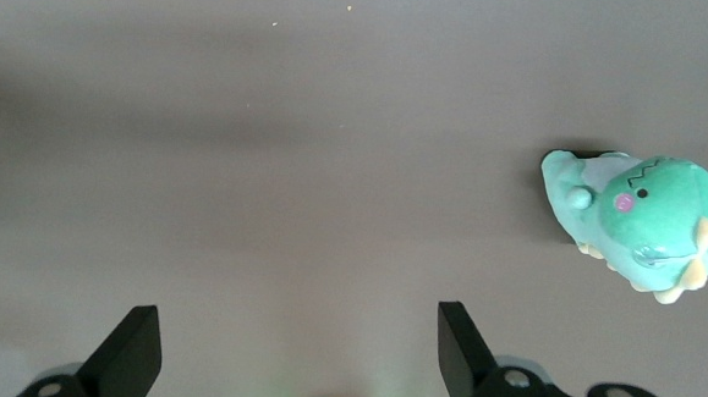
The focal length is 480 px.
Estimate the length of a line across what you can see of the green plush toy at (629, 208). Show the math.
Real size: about 11.7 cm
Endpoints: (627, 278), (632, 157)
Size in pixels = sqrt((632 - 627)^2 + (278 - 157)^2) = 121 px
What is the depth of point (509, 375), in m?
0.105
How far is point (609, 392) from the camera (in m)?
0.097
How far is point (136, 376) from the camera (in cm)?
13.1
